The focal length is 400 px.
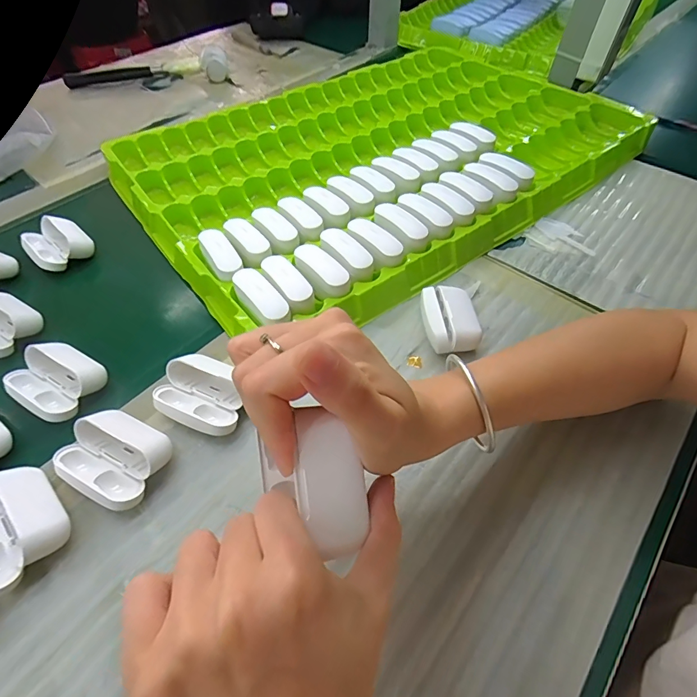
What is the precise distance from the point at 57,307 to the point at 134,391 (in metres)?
0.13

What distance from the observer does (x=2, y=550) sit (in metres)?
0.24

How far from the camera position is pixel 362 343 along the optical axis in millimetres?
164

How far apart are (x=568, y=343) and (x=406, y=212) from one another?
20.4cm

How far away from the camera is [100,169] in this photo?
0.51m

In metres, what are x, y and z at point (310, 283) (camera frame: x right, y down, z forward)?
(-0.032, -0.054, 0.335)

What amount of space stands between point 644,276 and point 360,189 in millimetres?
291

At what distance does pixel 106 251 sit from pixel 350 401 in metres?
0.41

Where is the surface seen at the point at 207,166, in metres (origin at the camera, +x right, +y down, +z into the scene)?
(-0.174, -0.224, 0.499)

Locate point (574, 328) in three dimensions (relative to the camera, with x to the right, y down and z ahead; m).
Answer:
(0.146, -0.013, 0.261)

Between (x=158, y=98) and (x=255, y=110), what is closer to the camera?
(x=255, y=110)

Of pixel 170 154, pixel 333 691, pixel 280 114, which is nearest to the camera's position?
pixel 333 691

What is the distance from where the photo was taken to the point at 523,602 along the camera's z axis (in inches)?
9.14

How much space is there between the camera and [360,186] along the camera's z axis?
1.388 ft

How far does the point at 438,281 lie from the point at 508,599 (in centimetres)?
26.2

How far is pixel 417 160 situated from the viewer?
451 millimetres

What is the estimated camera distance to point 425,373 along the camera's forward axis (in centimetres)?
32.8

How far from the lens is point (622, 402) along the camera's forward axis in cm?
26.4

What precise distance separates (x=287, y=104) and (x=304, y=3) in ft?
1.87

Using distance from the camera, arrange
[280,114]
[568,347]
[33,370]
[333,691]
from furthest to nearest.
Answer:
1. [280,114]
2. [33,370]
3. [568,347]
4. [333,691]

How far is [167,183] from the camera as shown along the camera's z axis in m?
0.47

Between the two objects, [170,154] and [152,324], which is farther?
[170,154]

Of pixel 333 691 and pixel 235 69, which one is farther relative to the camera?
pixel 235 69
